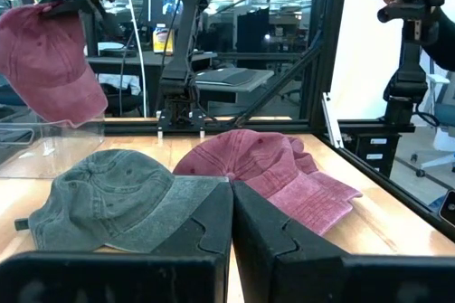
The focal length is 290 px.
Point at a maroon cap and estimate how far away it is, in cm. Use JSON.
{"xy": [43, 59], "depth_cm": 46.1}
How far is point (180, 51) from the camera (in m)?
0.72
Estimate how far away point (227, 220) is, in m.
0.07
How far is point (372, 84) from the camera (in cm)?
78.8
